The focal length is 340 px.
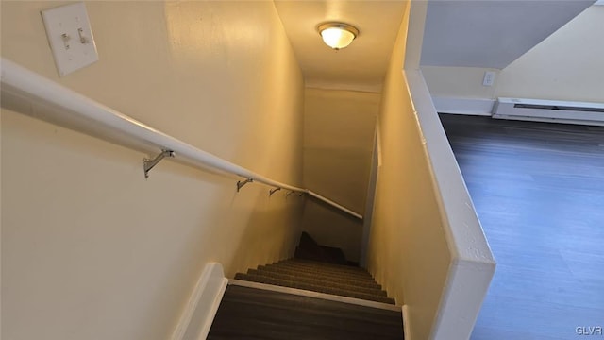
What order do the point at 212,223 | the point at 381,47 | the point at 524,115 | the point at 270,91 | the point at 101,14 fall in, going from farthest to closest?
the point at 524,115
the point at 381,47
the point at 270,91
the point at 212,223
the point at 101,14

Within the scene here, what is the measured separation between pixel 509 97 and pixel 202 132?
3.40 meters

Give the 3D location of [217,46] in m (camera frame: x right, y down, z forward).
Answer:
(-0.34, -0.49, 1.38)

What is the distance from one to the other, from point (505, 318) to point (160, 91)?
169cm

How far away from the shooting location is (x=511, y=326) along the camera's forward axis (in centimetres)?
151

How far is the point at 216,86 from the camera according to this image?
1.41 meters

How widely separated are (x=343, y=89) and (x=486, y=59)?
166 cm

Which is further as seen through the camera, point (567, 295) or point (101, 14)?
point (567, 295)

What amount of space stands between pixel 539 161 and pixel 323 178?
284cm

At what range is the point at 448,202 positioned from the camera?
1.03 m

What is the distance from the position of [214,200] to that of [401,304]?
103cm

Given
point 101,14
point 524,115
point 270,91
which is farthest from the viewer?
point 524,115

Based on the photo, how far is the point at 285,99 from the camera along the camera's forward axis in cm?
314

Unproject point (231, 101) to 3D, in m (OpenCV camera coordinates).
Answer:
(-0.33, -0.32, 1.62)

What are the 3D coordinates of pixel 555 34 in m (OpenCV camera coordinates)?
(2.42, -1.29, 3.27)

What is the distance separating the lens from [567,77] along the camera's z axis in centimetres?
339

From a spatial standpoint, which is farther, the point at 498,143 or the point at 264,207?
the point at 498,143

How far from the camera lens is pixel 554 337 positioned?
1469 mm

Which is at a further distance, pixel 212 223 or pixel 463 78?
pixel 463 78

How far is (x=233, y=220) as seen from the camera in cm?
179

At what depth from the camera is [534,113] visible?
3455 millimetres

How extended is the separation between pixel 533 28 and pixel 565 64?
1254mm

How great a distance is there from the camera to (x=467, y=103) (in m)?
3.58
